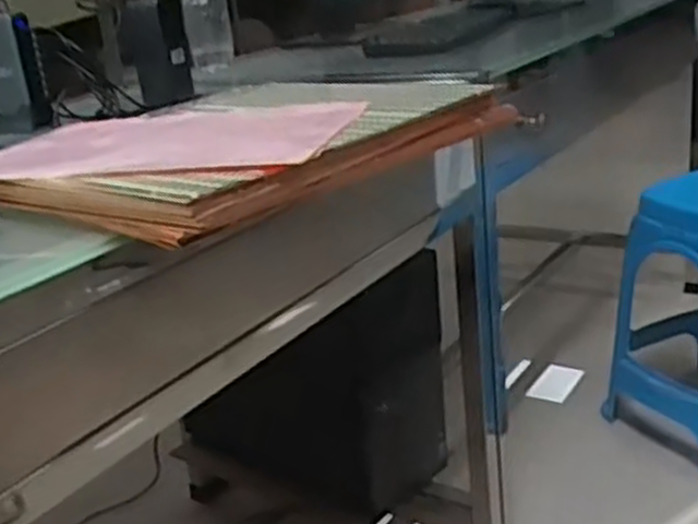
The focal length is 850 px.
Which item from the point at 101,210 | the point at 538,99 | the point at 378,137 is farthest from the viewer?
the point at 538,99

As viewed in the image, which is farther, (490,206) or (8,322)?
(490,206)

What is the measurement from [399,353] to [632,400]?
0.578 metres

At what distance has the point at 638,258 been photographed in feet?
4.739

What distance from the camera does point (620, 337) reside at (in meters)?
1.553

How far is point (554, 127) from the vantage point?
3.878 ft

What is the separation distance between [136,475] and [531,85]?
86.6 cm

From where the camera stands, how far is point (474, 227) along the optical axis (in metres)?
1.013

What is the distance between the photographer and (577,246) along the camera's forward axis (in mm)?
1956

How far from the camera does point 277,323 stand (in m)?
0.719

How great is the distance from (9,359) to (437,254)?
75.5cm

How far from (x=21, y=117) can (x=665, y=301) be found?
5.108 ft

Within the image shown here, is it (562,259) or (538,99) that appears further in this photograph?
(562,259)

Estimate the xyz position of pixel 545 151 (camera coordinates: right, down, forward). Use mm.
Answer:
(266, -150, 1161)

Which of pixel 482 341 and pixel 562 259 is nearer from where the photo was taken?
pixel 482 341

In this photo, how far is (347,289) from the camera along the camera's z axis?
837mm

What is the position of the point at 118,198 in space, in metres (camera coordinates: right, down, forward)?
(-0.151, -0.042, 0.547)

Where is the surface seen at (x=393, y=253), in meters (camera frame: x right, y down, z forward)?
(0.046, -0.009, 0.888)

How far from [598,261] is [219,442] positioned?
1042 millimetres

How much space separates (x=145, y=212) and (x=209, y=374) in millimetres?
179

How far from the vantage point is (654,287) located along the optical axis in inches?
81.14

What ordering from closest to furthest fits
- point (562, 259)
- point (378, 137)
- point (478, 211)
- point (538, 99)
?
point (378, 137)
point (478, 211)
point (538, 99)
point (562, 259)

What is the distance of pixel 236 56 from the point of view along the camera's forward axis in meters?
1.362
